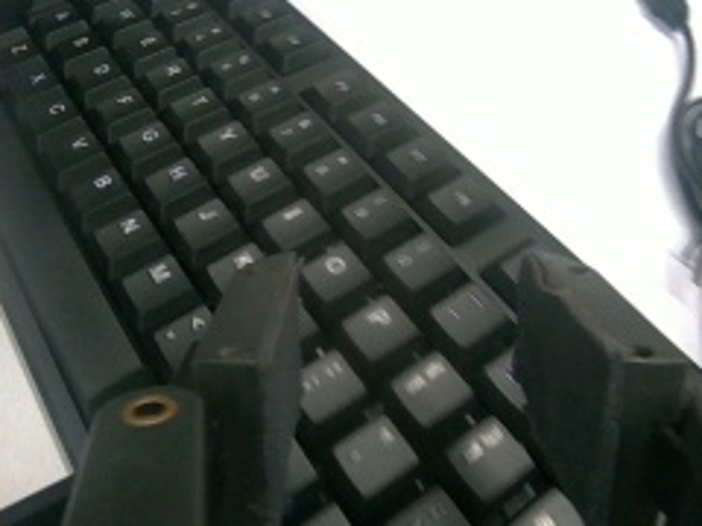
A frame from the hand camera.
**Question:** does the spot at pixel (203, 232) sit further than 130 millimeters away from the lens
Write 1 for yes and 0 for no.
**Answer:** 1

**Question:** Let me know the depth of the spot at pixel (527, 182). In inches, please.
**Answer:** The spot at pixel (527, 182) sits about 8.1 inches away.

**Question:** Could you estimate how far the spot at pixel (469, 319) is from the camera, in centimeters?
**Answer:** The depth is 14.9 centimeters.

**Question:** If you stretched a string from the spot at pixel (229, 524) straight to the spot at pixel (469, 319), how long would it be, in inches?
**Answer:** Best guess: 3.4 inches.

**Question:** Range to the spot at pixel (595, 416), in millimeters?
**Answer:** It's 75 millimeters away.

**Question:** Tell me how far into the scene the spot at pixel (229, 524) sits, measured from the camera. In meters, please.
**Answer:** 0.077 meters from the camera.

